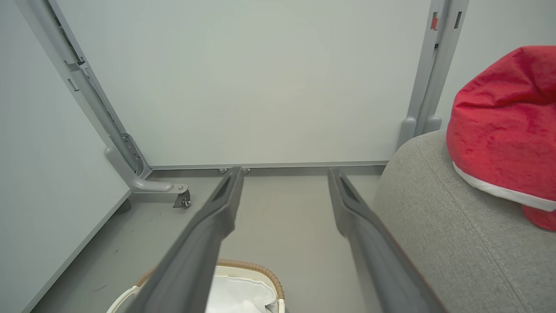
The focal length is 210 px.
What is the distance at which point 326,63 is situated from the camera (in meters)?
0.555

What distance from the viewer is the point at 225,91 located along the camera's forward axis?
633 millimetres

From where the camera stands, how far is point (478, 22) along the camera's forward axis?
0.457 m

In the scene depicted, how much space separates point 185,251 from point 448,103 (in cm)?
73.2

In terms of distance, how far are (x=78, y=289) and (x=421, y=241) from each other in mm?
828

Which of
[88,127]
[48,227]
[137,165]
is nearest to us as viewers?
[48,227]

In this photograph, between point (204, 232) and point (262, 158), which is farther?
point (262, 158)

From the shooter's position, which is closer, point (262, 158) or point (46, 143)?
point (46, 143)

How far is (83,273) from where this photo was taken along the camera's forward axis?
58.7 centimetres

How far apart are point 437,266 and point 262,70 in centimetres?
55.3

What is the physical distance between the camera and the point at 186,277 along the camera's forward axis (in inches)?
2.33

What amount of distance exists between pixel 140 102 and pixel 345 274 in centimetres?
79.1

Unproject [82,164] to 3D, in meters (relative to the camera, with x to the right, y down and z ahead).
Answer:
(-0.553, 0.025, 0.579)

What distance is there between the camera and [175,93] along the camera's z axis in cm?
65.5

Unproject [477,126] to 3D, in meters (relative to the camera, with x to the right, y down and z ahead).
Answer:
(0.239, -0.036, 0.245)

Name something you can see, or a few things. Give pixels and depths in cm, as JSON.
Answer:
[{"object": "seat", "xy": [443, 225], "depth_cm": 25.4}]

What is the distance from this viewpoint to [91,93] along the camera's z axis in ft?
2.058

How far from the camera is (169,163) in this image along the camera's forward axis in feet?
2.726
